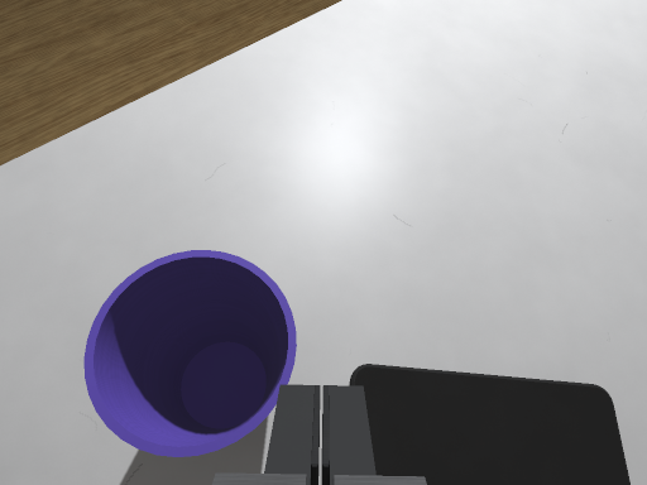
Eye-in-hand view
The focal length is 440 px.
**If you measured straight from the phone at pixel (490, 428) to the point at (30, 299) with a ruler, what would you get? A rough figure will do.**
264 mm

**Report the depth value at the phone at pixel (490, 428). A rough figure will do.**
233 mm

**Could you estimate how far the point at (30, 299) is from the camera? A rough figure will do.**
251 mm

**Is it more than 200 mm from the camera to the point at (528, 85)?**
yep

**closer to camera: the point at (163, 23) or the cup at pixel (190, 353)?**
the cup at pixel (190, 353)

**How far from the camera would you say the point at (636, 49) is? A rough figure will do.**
394 mm

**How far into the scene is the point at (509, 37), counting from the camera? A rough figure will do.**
388 mm

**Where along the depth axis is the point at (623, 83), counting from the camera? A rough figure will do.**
373 mm

